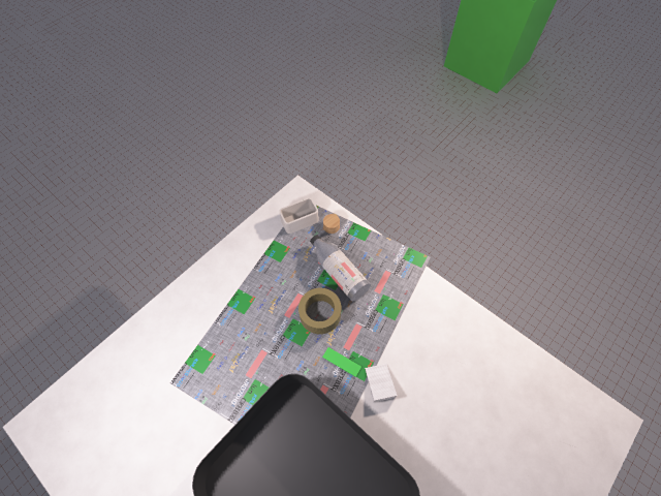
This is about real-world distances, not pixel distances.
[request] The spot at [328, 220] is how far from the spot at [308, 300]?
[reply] 26.1 cm
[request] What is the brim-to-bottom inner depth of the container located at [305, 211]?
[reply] 4.8 cm
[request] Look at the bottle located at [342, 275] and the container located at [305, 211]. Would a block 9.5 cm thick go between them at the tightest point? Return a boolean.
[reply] false
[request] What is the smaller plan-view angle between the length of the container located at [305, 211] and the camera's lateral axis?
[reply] 26 degrees
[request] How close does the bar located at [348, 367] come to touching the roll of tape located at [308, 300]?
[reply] 3.8 cm
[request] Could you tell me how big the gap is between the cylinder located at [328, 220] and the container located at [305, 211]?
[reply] 2.0 cm
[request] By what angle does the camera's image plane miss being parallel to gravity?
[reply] 60 degrees
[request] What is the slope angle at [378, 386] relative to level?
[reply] 17 degrees
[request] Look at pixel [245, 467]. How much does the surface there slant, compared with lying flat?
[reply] 0 degrees
